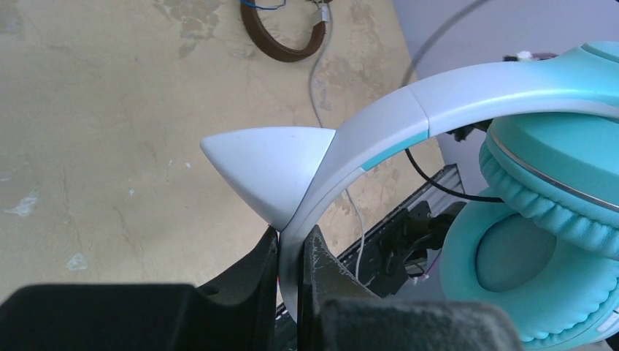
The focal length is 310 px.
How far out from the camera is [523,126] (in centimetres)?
10.0

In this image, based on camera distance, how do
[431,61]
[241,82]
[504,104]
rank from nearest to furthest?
1. [504,104]
2. [241,82]
3. [431,61]

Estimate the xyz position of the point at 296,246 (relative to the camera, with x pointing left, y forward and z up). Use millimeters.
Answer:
(6, 113, -25)

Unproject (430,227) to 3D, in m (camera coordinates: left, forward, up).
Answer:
(-0.220, 0.594, -0.092)

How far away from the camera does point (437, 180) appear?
78.6 cm

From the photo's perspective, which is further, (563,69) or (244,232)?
(244,232)

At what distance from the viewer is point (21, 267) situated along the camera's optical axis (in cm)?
28.2

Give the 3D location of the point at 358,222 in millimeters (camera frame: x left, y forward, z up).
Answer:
(-81, 579, -81)

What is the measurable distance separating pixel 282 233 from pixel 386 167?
565 millimetres

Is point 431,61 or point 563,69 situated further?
point 431,61

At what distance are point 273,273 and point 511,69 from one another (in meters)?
0.09

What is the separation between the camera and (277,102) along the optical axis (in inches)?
19.44

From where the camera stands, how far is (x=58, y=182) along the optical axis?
1.002ft

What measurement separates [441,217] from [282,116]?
0.34m

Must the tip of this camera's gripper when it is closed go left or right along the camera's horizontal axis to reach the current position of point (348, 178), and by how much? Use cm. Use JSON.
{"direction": "right", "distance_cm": 1.9}

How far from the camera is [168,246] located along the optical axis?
364 millimetres

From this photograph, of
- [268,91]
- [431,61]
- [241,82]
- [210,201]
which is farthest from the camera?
[431,61]

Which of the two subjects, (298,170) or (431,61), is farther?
(431,61)

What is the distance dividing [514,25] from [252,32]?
0.55 metres

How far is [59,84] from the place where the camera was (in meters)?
0.32

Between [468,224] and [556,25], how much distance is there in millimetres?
676

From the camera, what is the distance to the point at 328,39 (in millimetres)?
590

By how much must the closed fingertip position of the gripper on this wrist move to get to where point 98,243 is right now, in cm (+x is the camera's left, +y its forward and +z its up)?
(21.6, 17.3, -4.2)

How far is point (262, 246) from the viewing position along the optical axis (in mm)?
110

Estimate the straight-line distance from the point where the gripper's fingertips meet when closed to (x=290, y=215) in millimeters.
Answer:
38

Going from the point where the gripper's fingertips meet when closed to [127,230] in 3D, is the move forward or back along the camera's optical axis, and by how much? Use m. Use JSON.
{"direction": "forward", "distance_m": 0.191}

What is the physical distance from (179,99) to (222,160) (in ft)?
1.06
